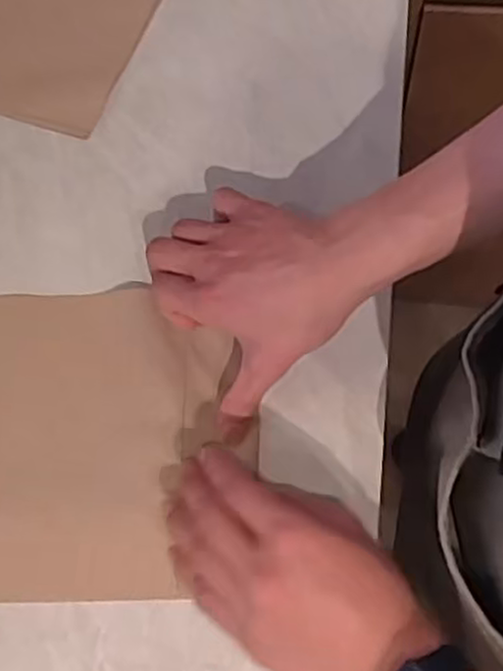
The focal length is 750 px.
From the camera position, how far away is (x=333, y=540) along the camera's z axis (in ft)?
1.27

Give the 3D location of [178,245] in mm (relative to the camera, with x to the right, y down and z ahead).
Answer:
(-47, -59, 486)

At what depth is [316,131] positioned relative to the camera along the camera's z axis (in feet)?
1.84

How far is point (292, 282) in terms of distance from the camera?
438mm

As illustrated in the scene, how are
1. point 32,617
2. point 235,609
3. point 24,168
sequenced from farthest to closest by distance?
point 24,168 → point 32,617 → point 235,609

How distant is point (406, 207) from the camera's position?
409 mm

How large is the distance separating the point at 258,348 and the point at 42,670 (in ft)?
0.75

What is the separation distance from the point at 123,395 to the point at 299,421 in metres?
0.12

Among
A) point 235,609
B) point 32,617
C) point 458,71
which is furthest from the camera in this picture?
point 458,71

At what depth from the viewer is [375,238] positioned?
416 mm

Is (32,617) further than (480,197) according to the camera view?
Yes

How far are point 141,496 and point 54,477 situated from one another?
6.0 cm

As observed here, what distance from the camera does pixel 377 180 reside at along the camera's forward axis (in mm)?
579

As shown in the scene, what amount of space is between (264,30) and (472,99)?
0.24 meters

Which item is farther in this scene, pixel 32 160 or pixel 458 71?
pixel 458 71

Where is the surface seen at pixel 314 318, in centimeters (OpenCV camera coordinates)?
(3.7, -1.1, 44.1)

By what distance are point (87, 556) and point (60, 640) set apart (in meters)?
0.05

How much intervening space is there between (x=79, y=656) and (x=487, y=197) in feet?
1.17

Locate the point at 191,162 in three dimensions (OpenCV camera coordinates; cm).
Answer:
(-4.5, -13.2, 56.3)

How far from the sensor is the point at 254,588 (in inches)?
15.08

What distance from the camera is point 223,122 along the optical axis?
573mm

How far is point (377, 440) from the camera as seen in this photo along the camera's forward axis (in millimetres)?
491

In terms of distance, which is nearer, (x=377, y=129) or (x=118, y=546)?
(x=118, y=546)
